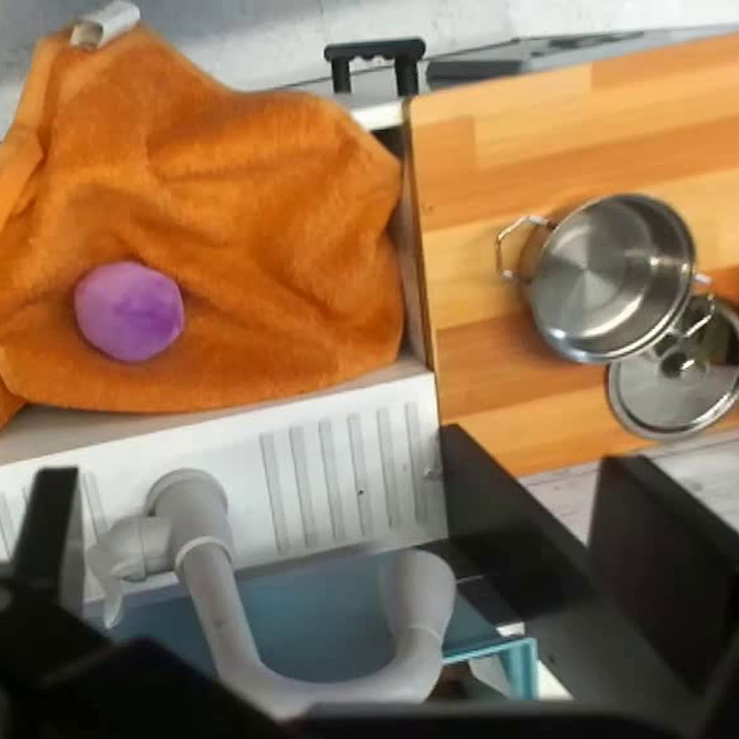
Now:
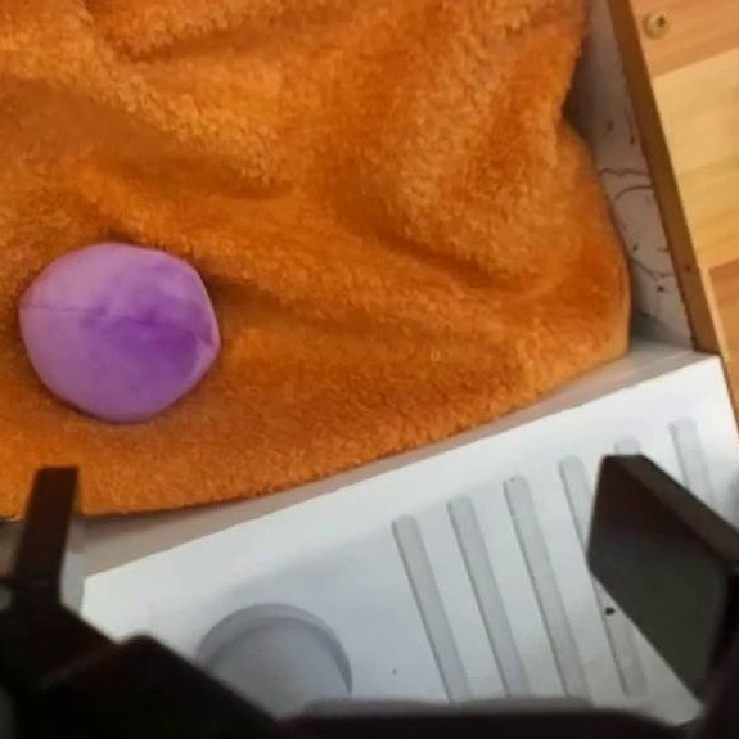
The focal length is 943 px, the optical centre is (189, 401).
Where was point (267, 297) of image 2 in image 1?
[213, 306]
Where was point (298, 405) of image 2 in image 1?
[223, 366]
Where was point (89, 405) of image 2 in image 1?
[110, 350]
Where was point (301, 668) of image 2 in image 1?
[204, 506]
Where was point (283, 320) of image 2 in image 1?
[221, 319]
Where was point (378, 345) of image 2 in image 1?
[269, 340]
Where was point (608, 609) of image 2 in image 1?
[361, 491]
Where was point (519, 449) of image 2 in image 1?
[330, 405]
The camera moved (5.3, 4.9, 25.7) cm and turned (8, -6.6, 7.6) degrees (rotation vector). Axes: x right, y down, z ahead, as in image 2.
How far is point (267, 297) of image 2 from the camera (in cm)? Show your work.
In image 1: (213, 306)
Lens distortion: small
With the camera's turn undone = (213, 306) rotated by (-8, 6.6, -7.6) degrees = (318, 428)
Parallax in y = 428 - 297 = 131 px
Pixels from centre = 428 - 401 = 27 px
Depth = (focal length · move down - pixels from centre · move ahead) / parallax = (943 · 4.9 - 27 · 25.7) / 131 = (4620.7 - 693.9) / 131 = 3926.8 / 131 = 30.0 cm
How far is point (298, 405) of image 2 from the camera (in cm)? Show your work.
In image 1: (223, 366)
Lens distortion: small
With the camera's turn undone = (223, 366) rotated by (-8, 6.6, -7.6) degrees = (337, 487)
Parallax in y = 487 - 405 = 82 px
Pixels from centre = 487 - 401 = 86 px
Depth = (focal length · move down - pixels from centre · move ahead) / parallax = (943 · 4.9 - 86 · 25.7) / 82 = (4620.7 - 2210.2) / 82 = 2410.5 / 82 = 29.4 cm
